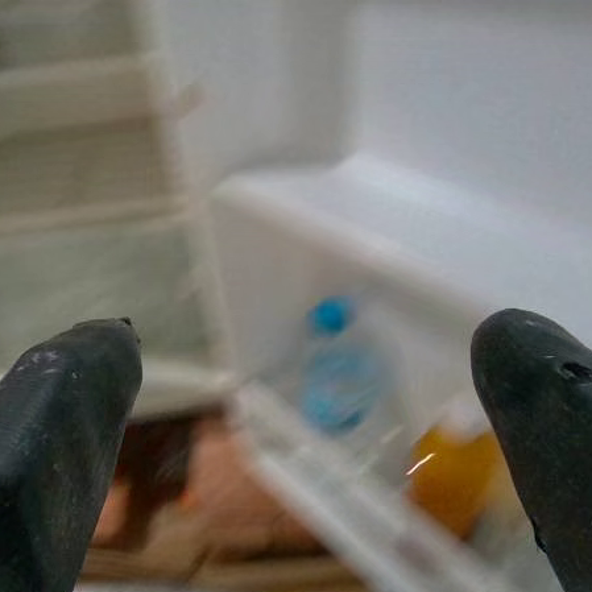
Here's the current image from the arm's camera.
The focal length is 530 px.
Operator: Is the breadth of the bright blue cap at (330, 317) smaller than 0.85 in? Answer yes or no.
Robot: no
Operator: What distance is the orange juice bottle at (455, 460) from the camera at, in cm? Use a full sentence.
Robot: The z-distance from the camera to the orange juice bottle at (455, 460) is 37.3 cm.
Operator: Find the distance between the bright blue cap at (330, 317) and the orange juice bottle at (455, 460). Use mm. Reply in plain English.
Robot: Straight-line distance, the bright blue cap at (330, 317) to the orange juice bottle at (455, 460): 143 mm.
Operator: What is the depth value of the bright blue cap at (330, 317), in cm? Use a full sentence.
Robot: The distance between the lens and the bright blue cap at (330, 317) is 42.8 cm.
